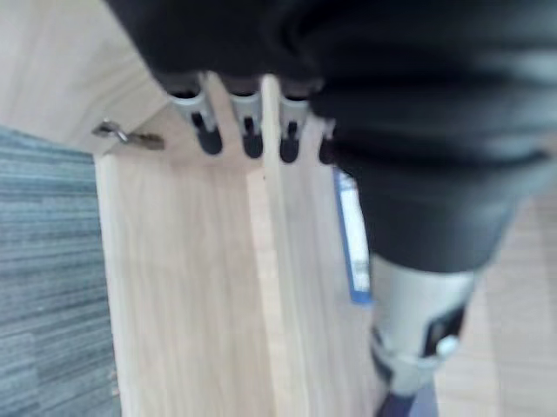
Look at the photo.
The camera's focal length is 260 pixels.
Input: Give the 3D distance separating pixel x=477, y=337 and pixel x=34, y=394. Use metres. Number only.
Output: 0.746
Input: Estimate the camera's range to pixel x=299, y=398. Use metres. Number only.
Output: 0.254
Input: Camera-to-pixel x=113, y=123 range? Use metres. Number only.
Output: 0.394
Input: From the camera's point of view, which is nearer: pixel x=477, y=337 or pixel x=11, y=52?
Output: pixel x=11, y=52
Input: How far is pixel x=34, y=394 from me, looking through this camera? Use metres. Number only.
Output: 0.422
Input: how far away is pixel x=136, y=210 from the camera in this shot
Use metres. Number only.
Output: 0.526
